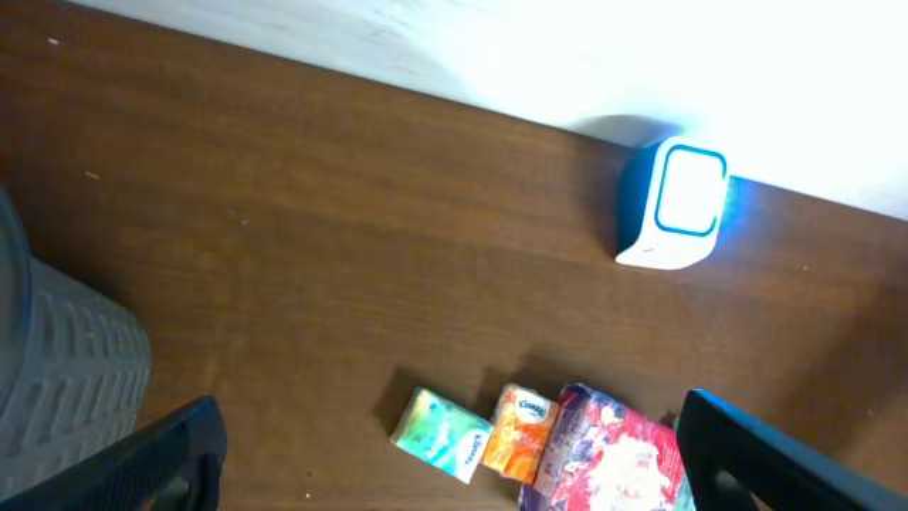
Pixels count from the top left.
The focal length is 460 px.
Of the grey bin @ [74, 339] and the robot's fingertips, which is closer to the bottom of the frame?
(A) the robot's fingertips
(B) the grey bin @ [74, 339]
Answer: A
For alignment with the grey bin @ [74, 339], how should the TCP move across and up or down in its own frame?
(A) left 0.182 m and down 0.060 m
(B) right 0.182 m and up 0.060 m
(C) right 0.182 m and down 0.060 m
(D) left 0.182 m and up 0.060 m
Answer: A
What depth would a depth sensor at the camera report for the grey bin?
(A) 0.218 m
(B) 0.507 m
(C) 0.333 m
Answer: A
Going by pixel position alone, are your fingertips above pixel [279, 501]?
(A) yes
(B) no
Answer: A
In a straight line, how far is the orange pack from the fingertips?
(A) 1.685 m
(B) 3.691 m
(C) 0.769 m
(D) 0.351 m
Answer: D
